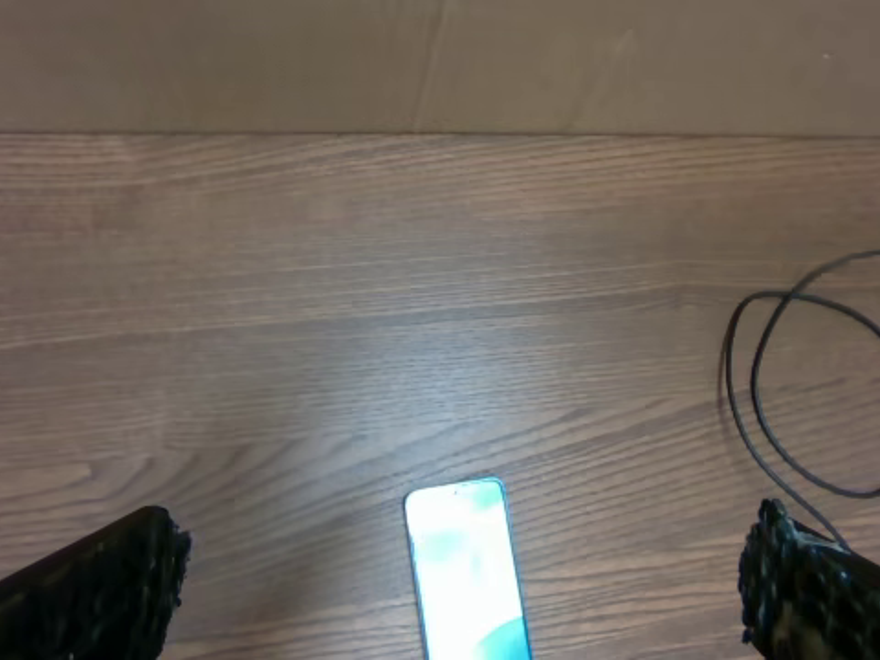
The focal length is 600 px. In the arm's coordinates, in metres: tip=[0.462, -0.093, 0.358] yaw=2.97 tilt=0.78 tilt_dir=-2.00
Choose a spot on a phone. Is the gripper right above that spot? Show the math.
Phone: at (455, 514)
Where the gripper would land: (347, 513)
Error right in the image ≈ 0.078 m
Error up in the image ≈ 0.000 m
Image right, in the arm's axes = (cos(yaw), sin(yaw)) = (cos(2.97), sin(2.97)) = (-0.985, 0.171)
Image up, in the arm's axes = (-sin(yaw), cos(yaw)) = (-0.171, -0.985)
Move = error right * image right + error up * image up = 0.078 * (-0.985, 0.171) + 0.000 * (-0.171, -0.985) = (-0.077, 0.013) m
New position = tip + move = (0.462, -0.093) + (-0.077, 0.013) = (0.385, -0.080) m
Length of the move = sqrt((-0.077)^2 + 0.013^2) = 0.078 m
Lined up (within 0.02 m)? 0.078 >= 0.02, so no
